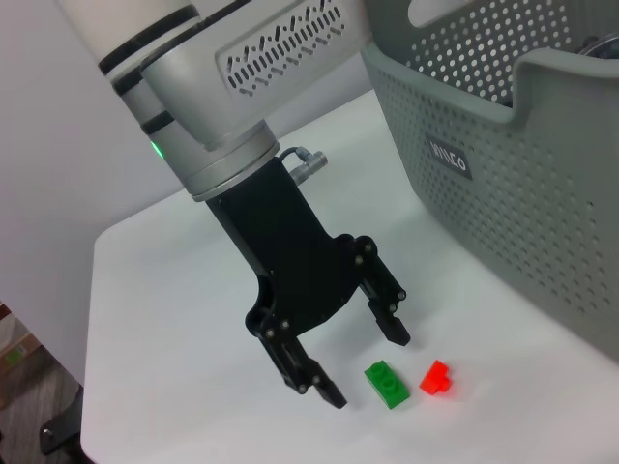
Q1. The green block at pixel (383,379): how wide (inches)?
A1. 0.7 inches.

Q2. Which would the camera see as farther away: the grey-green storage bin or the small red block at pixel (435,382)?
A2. The small red block.

